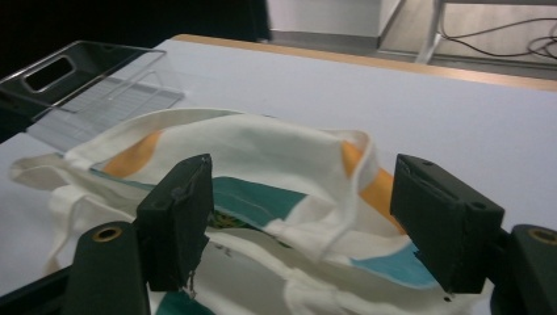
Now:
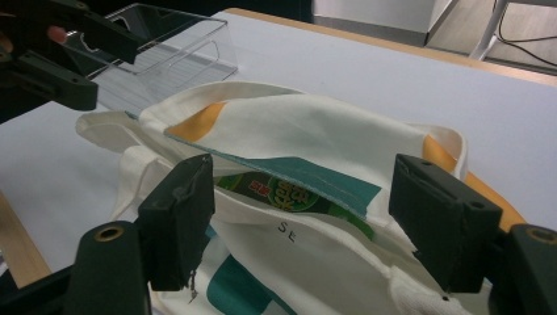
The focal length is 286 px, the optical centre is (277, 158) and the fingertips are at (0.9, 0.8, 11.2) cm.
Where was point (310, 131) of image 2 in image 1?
[243, 149]
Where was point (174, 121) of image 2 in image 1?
[103, 157]
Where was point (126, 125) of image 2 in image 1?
[59, 166]
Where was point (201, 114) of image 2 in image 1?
[140, 145]
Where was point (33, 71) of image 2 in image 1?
out of view
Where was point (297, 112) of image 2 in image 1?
[228, 132]
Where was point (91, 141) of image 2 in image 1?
[26, 185]
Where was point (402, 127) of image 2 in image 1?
[321, 135]
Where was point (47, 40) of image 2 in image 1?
out of view
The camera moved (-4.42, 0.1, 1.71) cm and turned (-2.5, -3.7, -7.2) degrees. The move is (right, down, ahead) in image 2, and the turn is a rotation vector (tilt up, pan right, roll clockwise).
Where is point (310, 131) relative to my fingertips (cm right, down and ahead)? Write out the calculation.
Same point in image 1: (243, 149)
Lens distortion: small
With the camera's turn undone = (243, 149) rotated by (2.5, 3.7, 7.2) degrees = (264, 134)
Shift in x = 264 - 310 = -46 px
Pixels from centre = 264 - 277 = -13 px
Depth = (focal length × move right - pixels from centre × move ahead) / shift = (286 × (-4.42) - (-13) × 1.71) / (-46) = (-1264.12 - (-22.23)) / (-46) = -1241.89 / (-46) = 27.0 cm
Right of the camera = (x - centre x) × depth / focal length = (310 - 277) × 27.0 / 286 = 3.1 cm
Down from the camera = (y - centre y) × depth / focal length = (131 - 158) × 27.0 / 286 = -2.5 cm
Offset = (right, down, depth) - fingertips = (3.1, -2.5, 27.0) - (0.9, 0.8, 11.2) = (2.2, -3.3, 15.8) cm
Between the fingers? no
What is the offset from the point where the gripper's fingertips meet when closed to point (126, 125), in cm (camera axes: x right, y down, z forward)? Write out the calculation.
Same point in image 1: (59, 166)
Lens distortion: small
With the camera's turn undone = (59, 166) rotated by (2.5, 3.7, 7.2) degrees = (88, 128)
Shift in x = 88 - 126 = -38 px
Pixels from centre = 88 - 277 = -189 px
Depth = (focal length × move right - pixels from centre × move ahead) / shift = (286 × (-4.42) - (-189) × 1.71) / (-38) = (-1264.12 - (-323.19)) / (-38) = -940.93 / (-38) = 24.8 cm
Right of the camera = (x - centre x) × depth / focal length = (126 - 277) × 24.8 / 286 = -13.1 cm
Down from the camera = (y - centre y) × depth / focal length = (125 - 158) × 24.8 / 286 = -2.9 cm
Offset = (right, down, depth) - fingertips = (-13.1, -2.9, 24.8) - (0.9, 0.8, 11.2) = (-14.0, -3.7, 13.6) cm
Between the fingers? no
